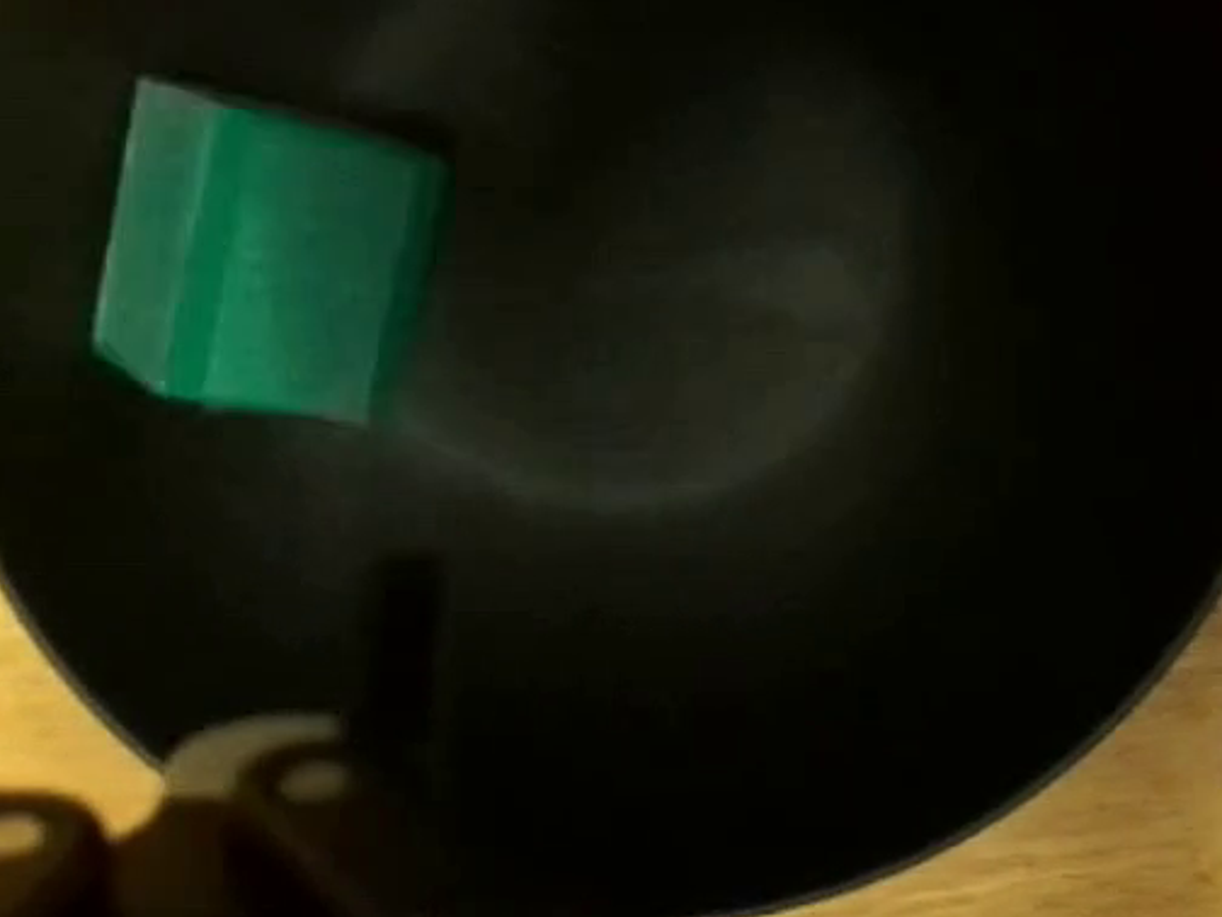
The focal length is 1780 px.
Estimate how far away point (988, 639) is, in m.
0.276
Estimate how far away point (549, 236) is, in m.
0.302
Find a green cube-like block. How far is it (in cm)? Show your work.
Location: (280, 207)
Edges: (226, 409), (298, 117)
Size in pixels = sqrt((298 - 226)**2 + (409 - 117)**2) = 301 px
Physical size ~ 4.6 cm
Distance from the camera = focal length * physical size / size in pixels = 1780 * 4.6 / 301 = 27.2 cm
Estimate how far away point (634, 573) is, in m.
0.309
